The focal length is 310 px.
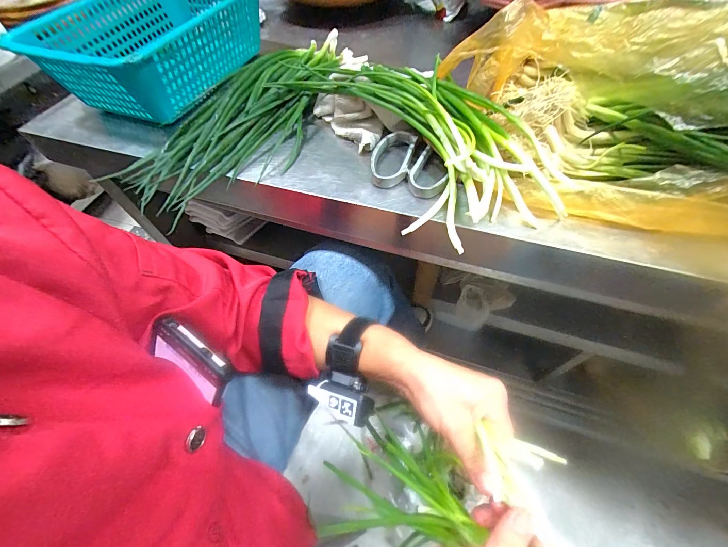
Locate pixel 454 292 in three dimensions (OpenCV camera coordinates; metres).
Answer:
(0.182, 0.039, 0.624)

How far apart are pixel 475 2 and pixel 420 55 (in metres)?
0.121

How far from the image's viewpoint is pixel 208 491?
22.8cm

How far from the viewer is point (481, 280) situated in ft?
1.952

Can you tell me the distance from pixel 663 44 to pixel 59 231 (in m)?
0.426

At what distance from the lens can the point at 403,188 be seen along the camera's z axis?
0.325 metres

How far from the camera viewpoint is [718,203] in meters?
0.249

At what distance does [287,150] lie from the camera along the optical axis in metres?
0.374

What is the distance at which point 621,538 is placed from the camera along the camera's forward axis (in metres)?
0.762

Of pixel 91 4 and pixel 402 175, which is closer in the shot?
pixel 402 175

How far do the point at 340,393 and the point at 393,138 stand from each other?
0.289 meters

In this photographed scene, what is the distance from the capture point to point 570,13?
1.051ft

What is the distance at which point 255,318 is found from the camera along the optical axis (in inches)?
13.16

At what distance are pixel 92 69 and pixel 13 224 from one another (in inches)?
11.07

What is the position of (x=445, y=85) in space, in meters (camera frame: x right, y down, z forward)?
(0.088, -0.201, 0.332)

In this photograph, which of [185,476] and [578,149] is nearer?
[185,476]

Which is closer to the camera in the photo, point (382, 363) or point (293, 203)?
point (382, 363)

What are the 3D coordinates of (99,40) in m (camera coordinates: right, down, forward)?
(-0.369, -0.325, 0.433)

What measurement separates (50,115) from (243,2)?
31.0 cm

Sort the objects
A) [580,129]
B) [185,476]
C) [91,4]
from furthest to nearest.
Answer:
[91,4] → [580,129] → [185,476]

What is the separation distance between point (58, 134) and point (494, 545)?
2.120ft

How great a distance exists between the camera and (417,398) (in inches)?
10.63

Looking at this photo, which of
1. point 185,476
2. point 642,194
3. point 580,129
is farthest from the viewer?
point 580,129
